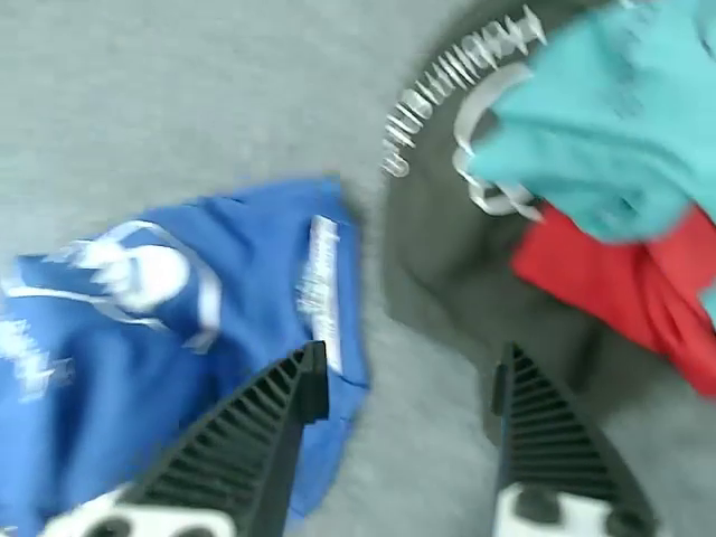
What's the range from the camera to the blue shirt at [168, 326]? No need to be exact. Don't use digits.
two hundred seventy-nine millimetres
What's the range from the camera to the spot at [321, 22]? No need to be exact. Don't use digits.
three hundred seventy-four millimetres
What's the range from the camera to the olive shirt at [448, 269]? No need to be exact. Don't use digits.
three hundred four millimetres
What's the range from the camera to the spot at [338, 20]? No need to be exact. Don't use digits.
three hundred seventy-three millimetres
What's the range from the camera to the spot at [398, 511]? No need to be exact. Don't use digits.
two hundred seventy-eight millimetres
